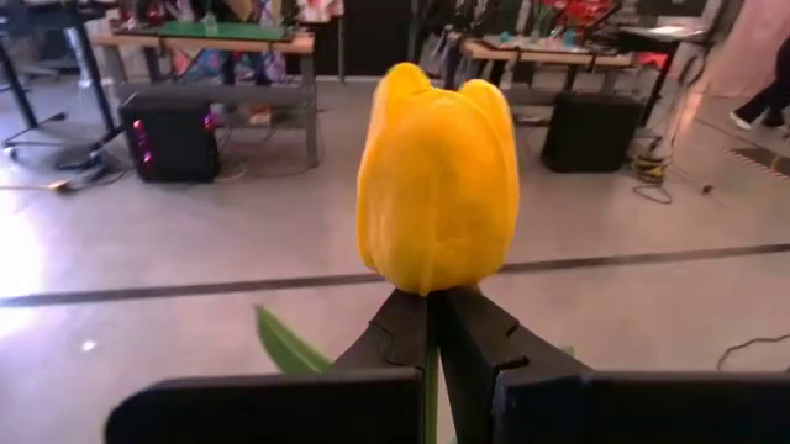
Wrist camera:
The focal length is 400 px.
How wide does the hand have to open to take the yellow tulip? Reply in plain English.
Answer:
35 mm, roughly.
